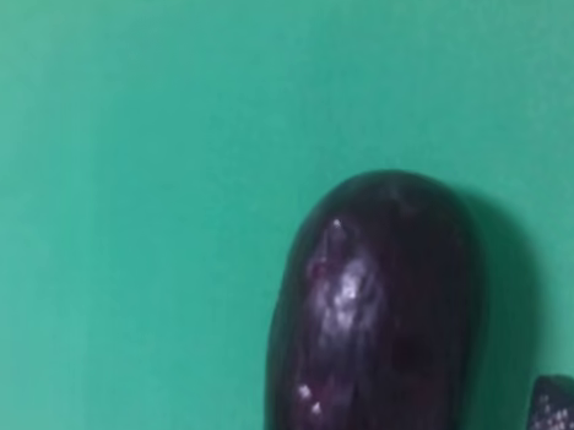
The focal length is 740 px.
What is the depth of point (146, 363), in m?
0.210
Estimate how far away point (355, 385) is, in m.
0.144
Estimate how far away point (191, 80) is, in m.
0.199
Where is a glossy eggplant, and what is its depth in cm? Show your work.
Position in the image: (379, 314)
Edge pixels: (269, 344), (468, 353)
Size in pixels = sqrt((468 - 269)^2 + (353 - 344)^2) = 199 px
True size ≈ 4.1 cm
Distance from the camera = focal length * true size / size in pixels = 740 * 4.1 / 199 = 15.2 cm
